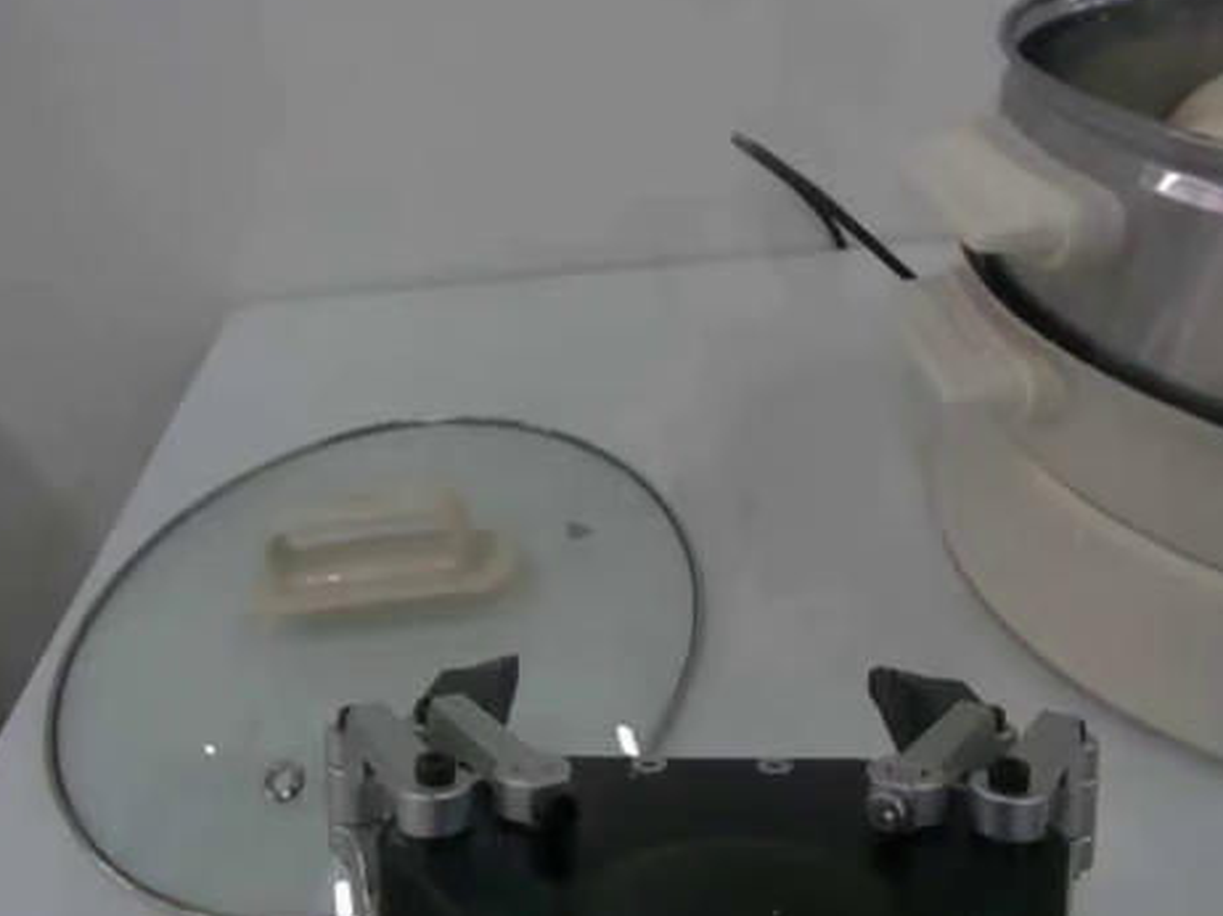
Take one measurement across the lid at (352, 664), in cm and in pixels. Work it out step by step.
True size ~ 28.6 cm
Edges: (72, 822), (656, 494)
Size in pixels = sqrt((656 - 72)**2 + (822 - 494)**2) = 670 px
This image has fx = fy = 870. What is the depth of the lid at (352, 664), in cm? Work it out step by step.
Distance = focal length * true size / size in pixels = 870 * 28.6 / 670 = 37.1 cm
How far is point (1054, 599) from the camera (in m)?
0.353
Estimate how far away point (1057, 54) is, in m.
0.349
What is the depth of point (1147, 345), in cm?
27.5
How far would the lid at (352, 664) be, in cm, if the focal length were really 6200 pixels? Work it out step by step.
Distance = focal length * true size / size in pixels = 6200 * 28.6 / 670 = 264.7 cm
